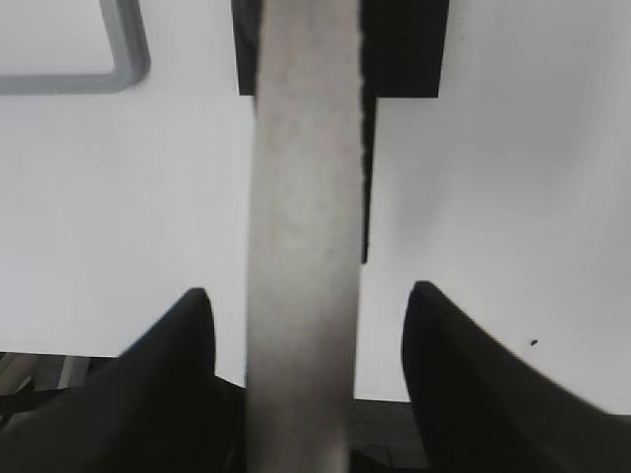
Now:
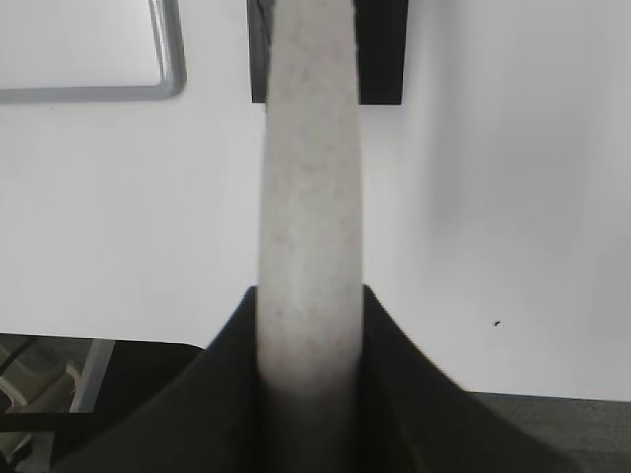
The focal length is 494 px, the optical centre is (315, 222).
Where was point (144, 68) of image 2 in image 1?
[92, 54]
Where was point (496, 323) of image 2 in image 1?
[533, 342]
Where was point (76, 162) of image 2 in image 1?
[18, 168]
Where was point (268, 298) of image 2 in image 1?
moved
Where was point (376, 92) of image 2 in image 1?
[406, 84]
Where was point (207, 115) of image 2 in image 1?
[181, 111]
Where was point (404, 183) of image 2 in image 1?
[435, 192]
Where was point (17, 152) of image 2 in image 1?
out of view
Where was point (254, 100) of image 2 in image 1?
[241, 91]
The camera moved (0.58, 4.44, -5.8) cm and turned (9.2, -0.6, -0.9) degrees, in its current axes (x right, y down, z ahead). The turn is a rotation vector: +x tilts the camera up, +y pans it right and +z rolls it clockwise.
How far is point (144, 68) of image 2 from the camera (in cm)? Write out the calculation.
In image 1: (92, 54)
Lens distortion: small
Corrected for the turn = (92, 54) rotated by (-9.2, 0.6, 0.9) degrees = (109, 136)
Parallax in y = 136 - 68 = 68 px
Pixels from centre = 136 - 222 = -86 px
Depth = (focal length · move down - pixels from centre · move ahead) / parallax = (494 · 4.44 - (-86) · (-5.8)) / 68 = (2193.36 - 498.8) / 68 = 1694.56 / 68 = 24.9 cm
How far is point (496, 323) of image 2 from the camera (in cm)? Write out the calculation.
In image 1: (533, 342)
Lens distortion: small
Corrected for the turn = (533, 342) rotated by (-9.2, 0.6, 0.9) degrees = (549, 435)
Parallax in y = 435 - 323 = 112 px
Pixels from centre = 435 - 222 = 213 px
Depth = (focal length · move down - pixels from centre · move ahead) / parallax = (494 · 4.44 - 213 · (-5.8)) / 112 = (2193.36 - (-1235.4)) / 112 = 3428.76 / 112 = 30.6 cm
